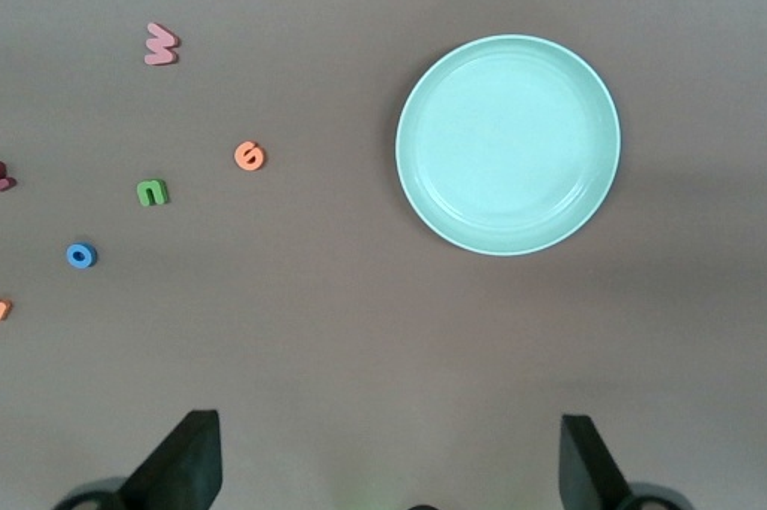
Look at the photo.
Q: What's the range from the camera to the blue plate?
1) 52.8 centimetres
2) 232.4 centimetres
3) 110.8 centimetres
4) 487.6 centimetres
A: 1
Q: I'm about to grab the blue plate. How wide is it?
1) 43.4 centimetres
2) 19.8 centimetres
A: 2
